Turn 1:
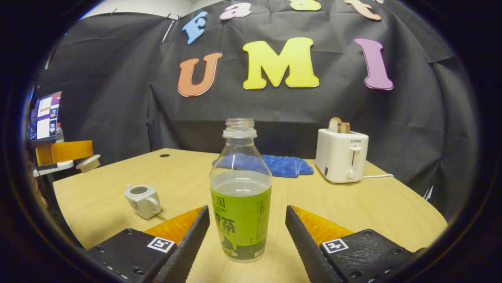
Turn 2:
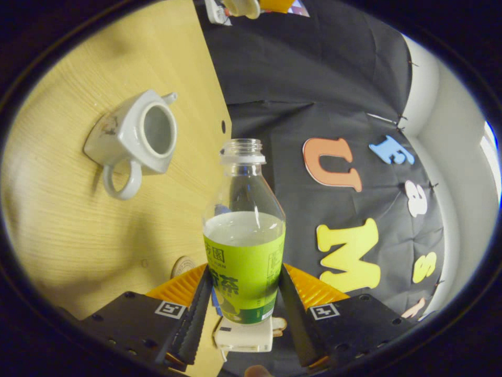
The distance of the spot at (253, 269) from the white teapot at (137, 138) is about 12.8 centimeters.
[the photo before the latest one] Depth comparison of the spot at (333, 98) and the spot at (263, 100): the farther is the spot at (263, 100).
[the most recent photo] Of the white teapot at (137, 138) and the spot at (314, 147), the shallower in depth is the white teapot at (137, 138).
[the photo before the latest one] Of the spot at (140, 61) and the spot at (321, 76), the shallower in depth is the spot at (321, 76).
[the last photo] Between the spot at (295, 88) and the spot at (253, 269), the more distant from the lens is the spot at (295, 88).
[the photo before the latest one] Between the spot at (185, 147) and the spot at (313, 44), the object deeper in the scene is the spot at (185, 147).
